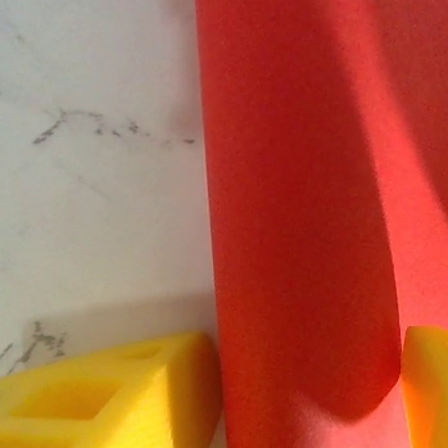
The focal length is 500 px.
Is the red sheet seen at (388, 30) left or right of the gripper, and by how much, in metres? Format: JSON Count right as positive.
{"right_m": 0.015}

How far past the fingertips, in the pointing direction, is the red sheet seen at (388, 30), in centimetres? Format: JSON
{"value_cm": 2.5}

